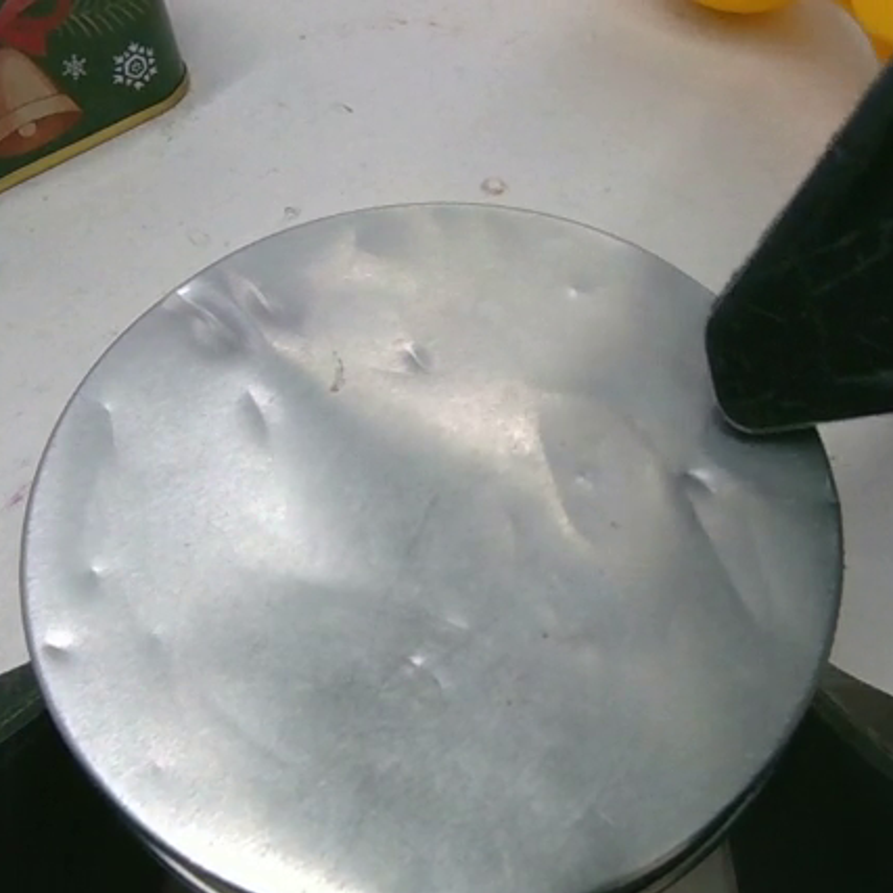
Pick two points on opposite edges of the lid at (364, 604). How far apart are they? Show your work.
Real span ≈ 7.6 cm
Opposite edges: (24, 604), (837, 604)
Apparent span = 837 - 24 = 813 px
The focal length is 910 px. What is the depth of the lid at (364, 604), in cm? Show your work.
Depth = focal length × real span / apparent span = 910 × 7.6 / 813 = 8.5 cm
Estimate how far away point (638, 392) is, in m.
0.10
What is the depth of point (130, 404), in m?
0.10
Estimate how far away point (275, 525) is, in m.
0.09
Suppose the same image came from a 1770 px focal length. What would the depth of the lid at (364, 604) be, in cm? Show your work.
Depth = focal length × real span / apparent span = 1770 × 7.6 / 813 = 16.5 cm
